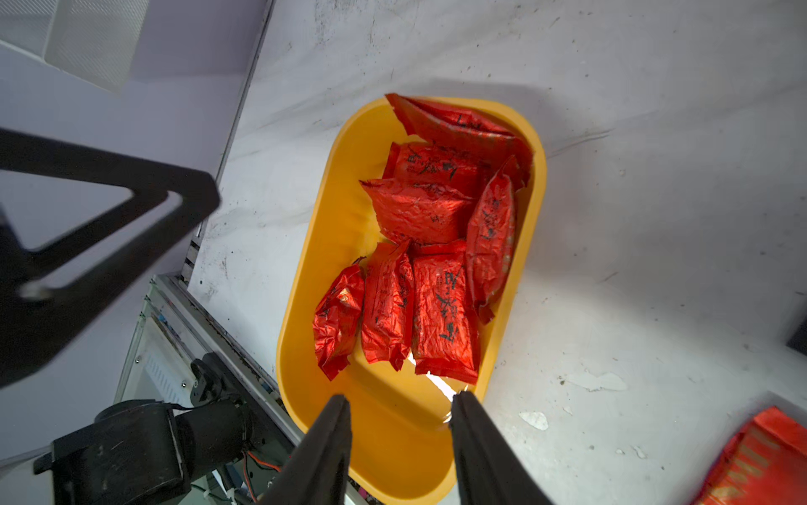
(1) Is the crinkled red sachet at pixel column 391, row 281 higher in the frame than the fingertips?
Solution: Yes
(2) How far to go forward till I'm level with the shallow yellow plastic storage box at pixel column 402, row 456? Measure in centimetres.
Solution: Roughly 5.8 centimetres
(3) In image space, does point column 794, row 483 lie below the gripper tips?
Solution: Yes
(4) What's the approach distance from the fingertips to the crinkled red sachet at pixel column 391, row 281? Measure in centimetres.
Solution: Roughly 12.3 centimetres
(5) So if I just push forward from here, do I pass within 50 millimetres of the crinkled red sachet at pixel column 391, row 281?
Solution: Yes
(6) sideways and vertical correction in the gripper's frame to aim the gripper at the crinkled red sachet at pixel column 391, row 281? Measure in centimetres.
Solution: Left by 0.7 centimetres; down by 3.2 centimetres
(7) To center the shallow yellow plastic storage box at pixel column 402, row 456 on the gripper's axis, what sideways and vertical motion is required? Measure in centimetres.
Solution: Right by 0.1 centimetres; down by 13.1 centimetres
